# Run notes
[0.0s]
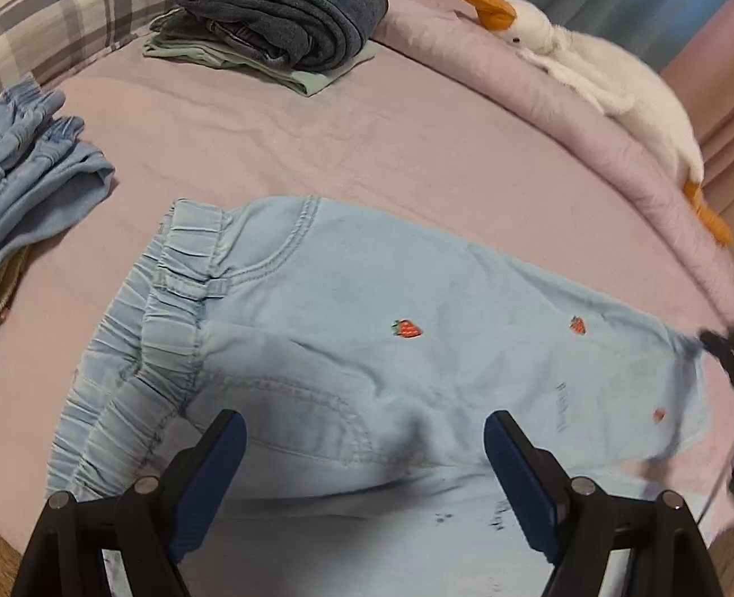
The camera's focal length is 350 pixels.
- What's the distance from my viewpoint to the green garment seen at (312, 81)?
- 30.3 centimetres.
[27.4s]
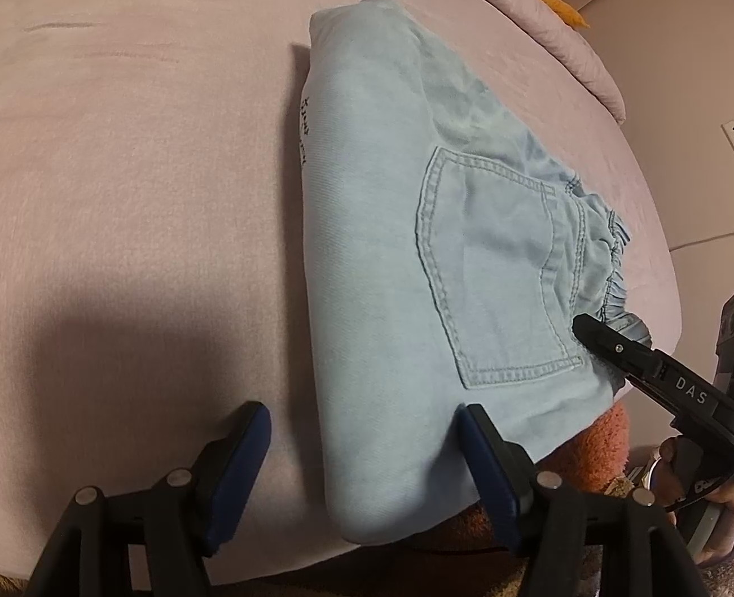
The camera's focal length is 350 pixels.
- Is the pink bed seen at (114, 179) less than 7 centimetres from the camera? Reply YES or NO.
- NO.
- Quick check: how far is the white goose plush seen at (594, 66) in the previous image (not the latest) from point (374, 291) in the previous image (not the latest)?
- 77.2 centimetres.
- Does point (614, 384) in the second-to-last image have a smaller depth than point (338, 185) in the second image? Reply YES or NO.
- NO.
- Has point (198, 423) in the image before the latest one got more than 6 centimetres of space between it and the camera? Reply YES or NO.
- YES.
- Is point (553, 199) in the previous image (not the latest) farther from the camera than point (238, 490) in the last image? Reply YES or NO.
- YES.
